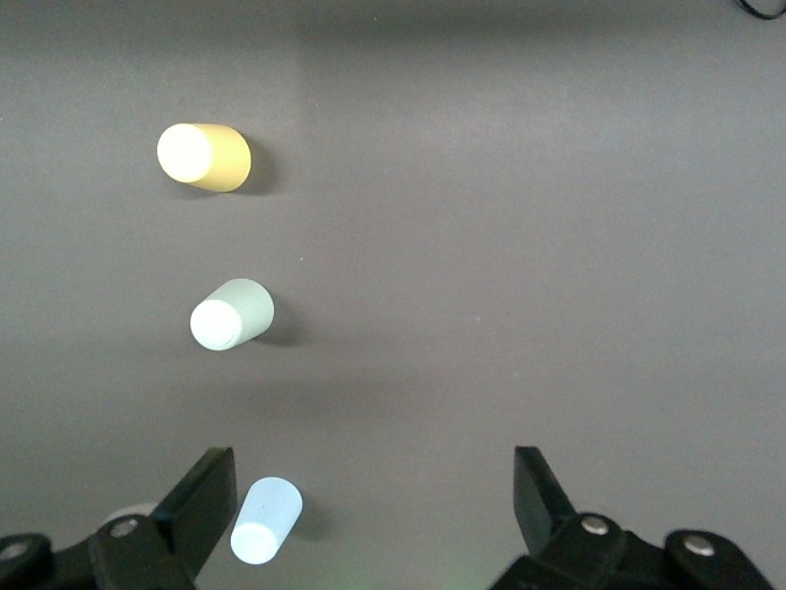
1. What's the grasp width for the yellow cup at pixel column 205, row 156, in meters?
0.064 meters.
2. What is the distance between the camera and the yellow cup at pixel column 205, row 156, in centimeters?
47.1 centimeters.
